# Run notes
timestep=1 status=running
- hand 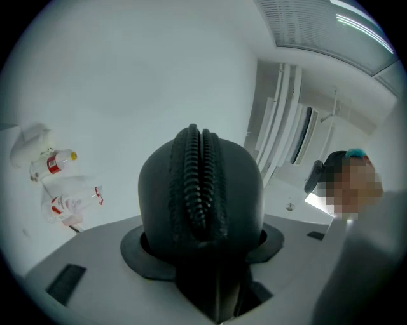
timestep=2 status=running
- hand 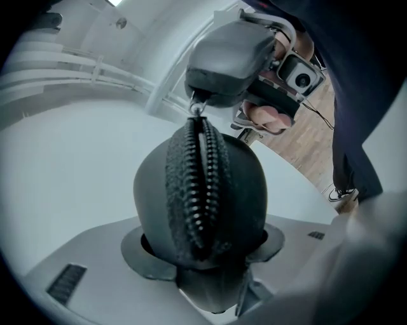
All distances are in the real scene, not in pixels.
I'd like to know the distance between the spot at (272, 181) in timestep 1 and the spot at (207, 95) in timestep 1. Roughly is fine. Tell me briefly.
Looks like 222cm.
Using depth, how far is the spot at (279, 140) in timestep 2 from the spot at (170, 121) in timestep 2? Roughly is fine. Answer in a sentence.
I'd say 207cm.
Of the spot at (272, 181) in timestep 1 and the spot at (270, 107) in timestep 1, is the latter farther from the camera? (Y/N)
N
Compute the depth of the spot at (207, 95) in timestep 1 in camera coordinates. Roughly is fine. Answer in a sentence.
I'd estimate 57cm.
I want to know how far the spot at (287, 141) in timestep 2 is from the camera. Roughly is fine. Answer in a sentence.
The depth is 111cm.
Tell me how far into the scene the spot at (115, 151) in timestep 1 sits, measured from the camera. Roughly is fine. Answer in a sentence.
The camera is 32cm from the spot at (115, 151) in timestep 1.
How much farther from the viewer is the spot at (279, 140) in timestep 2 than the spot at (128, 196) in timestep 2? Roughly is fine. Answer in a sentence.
I'd say 80cm.
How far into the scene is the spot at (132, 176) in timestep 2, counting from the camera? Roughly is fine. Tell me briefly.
Close to 53cm.
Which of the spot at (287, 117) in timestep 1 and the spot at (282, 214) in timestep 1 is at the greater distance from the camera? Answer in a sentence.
The spot at (282, 214) in timestep 1 is the more distant one.
